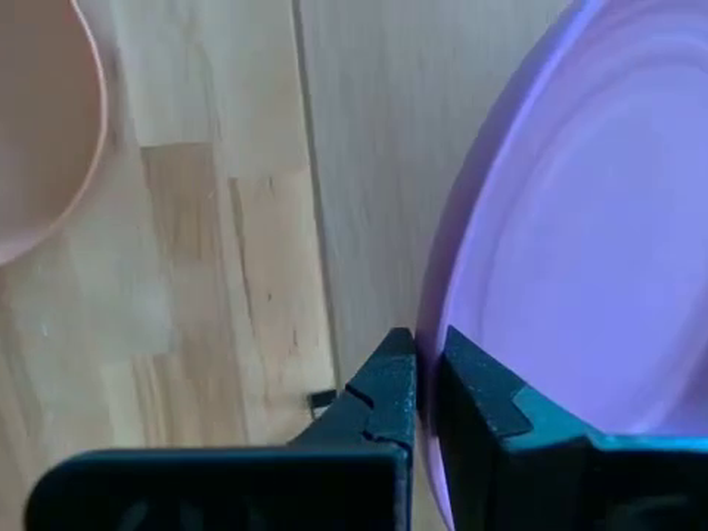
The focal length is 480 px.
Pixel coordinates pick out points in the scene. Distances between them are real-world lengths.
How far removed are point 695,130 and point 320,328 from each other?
0.231 m

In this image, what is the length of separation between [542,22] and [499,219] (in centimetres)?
8.2

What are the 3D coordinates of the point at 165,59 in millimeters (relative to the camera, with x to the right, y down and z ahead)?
(-101, -110, 260)

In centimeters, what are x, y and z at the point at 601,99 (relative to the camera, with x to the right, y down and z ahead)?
(6.1, -4.1, 11.5)

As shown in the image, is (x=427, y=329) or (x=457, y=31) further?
(x=457, y=31)

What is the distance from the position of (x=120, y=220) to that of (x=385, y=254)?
18.1 cm

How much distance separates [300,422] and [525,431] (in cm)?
28.2

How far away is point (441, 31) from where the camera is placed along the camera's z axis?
0.481ft

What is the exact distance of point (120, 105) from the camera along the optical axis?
25.9 cm

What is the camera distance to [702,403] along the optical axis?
165 millimetres

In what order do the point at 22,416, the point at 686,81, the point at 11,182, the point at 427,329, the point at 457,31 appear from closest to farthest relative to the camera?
the point at 427,329 < the point at 686,81 < the point at 457,31 < the point at 11,182 < the point at 22,416

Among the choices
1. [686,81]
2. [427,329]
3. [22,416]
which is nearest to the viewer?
[427,329]

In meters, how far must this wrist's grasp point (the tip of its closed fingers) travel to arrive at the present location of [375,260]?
0.054

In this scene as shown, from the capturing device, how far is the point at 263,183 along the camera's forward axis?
0.285 metres

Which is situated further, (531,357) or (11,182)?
(11,182)

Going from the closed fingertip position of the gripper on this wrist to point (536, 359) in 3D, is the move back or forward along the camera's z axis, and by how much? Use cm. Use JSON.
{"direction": "forward", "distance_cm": 2.6}

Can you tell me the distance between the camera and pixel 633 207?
0.437 ft

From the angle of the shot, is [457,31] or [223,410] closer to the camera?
[457,31]

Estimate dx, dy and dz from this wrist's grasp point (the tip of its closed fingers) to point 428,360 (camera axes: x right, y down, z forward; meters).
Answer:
(-0.002, -0.001, -0.018)

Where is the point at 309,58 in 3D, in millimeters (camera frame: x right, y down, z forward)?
(-13, -61, 141)

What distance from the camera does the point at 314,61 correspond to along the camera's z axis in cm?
14.1

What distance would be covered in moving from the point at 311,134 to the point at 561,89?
73mm

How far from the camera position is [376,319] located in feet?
0.533

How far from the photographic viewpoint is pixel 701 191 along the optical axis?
142 millimetres

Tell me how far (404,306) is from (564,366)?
0.176 feet

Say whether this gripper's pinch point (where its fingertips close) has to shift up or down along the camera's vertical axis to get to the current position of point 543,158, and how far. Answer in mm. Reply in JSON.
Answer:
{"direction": "up", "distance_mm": 45}

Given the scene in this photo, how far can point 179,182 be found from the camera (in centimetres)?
27.4
